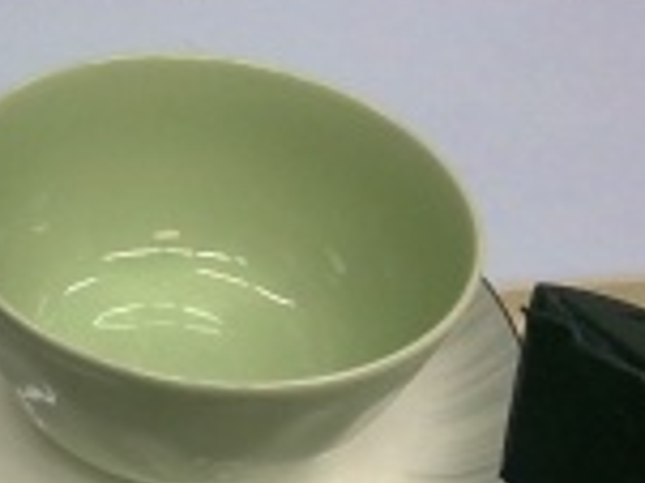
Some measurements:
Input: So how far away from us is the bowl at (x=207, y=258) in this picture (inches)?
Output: Approximately 11.0 inches.
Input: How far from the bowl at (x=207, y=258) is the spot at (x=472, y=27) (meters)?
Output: That's roughly 0.241 meters.
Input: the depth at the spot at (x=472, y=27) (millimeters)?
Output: It's about 470 millimeters away.
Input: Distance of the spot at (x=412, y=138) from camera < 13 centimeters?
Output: nope
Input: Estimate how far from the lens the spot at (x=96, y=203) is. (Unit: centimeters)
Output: The spot at (x=96, y=203) sits about 25.5 centimeters away.
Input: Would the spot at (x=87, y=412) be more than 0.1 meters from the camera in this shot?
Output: yep
